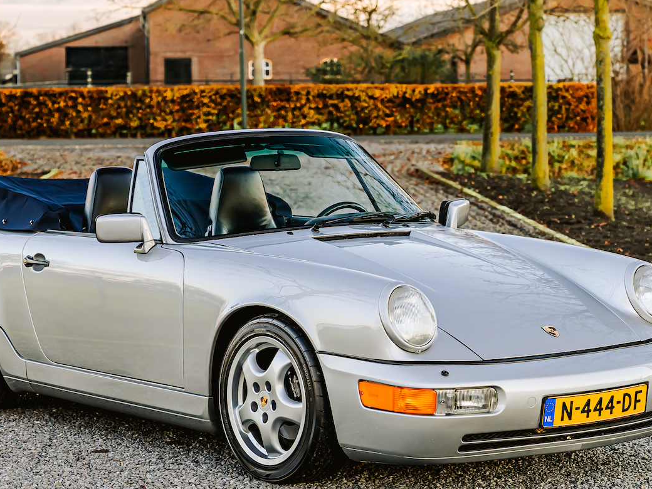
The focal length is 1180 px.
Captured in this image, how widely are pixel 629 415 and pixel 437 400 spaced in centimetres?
86

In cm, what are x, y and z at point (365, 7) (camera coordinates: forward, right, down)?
(4385, 144, -876)

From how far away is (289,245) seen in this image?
502 centimetres

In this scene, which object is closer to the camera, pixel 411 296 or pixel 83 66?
pixel 411 296

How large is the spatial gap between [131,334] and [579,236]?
849 cm

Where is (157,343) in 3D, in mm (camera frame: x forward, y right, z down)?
(5165, -740, 435)

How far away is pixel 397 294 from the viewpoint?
4438 mm

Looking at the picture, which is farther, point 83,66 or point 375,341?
point 83,66

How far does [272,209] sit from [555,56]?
128 ft

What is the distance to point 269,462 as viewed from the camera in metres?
4.77

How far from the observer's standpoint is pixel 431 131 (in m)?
34.9

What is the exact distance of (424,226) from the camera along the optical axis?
564 cm

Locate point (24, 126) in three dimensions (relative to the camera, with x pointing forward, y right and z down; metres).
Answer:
(33.85, -8.66, -3.40)

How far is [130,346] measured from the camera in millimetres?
5290

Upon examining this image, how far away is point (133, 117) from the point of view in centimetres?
3422

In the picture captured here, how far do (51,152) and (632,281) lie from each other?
2295 centimetres

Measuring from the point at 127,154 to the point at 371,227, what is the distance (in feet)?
70.5

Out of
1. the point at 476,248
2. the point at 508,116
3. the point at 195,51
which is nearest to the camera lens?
the point at 476,248

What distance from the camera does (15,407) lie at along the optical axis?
20.7 ft

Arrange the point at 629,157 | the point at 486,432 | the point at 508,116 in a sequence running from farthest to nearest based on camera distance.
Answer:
the point at 508,116
the point at 629,157
the point at 486,432

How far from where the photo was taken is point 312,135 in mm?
5915

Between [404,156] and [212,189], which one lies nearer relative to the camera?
[212,189]

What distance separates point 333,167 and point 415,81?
3849 cm
